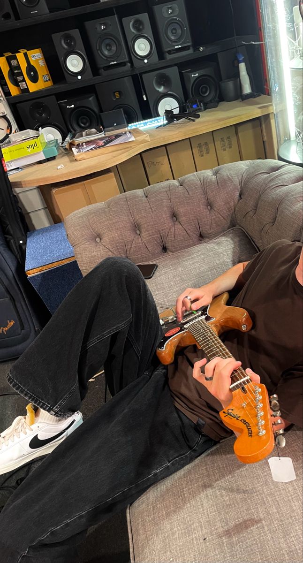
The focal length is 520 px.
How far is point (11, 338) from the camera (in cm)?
337.1
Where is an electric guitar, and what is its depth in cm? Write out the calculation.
Location: (241, 387)
Edges: (192, 311), (266, 455)
Span in the image = sqrt((266 - 192)^2 + (455 - 311)^2) = 162 px
True span: about 56.7 cm
Distance = focal length * true span / span in the image = 520 * 56.7 / 162 = 182.0 cm
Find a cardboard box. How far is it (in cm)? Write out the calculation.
Location: (79, 194)
Edges: (46, 204), (116, 182)
Span in the image = sqrt((116 - 46)^2 + (204 - 182)^2) = 73 px
True span: about 49.3 cm
Distance = focal length * true span / span in the image = 520 * 49.3 / 73 = 351.2 cm
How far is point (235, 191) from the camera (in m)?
2.678
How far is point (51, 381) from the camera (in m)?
2.119
